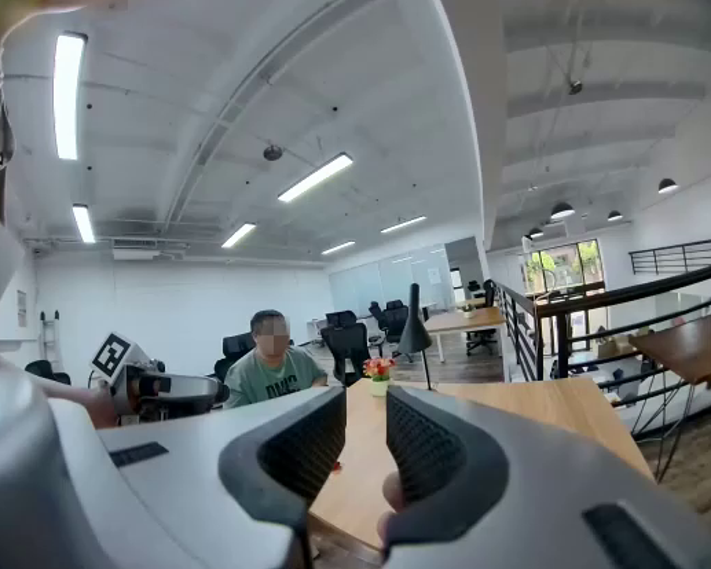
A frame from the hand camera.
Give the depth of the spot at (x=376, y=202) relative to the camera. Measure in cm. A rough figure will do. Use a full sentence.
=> From where the picture was taken, the spot at (x=376, y=202) is about 521 centimetres away.
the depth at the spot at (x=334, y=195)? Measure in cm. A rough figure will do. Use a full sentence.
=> The camera sees the spot at (x=334, y=195) at a depth of 453 centimetres.
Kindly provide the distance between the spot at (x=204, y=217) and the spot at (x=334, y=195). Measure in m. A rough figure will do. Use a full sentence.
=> The direct distance between the spot at (x=204, y=217) and the spot at (x=334, y=195) works out to 3.03 metres.
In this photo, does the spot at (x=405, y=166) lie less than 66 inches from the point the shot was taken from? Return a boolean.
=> False
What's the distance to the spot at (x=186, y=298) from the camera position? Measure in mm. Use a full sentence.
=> Looking through the camera, the spot at (x=186, y=298) is about 4036 millimetres away.
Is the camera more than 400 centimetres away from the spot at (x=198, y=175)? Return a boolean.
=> False
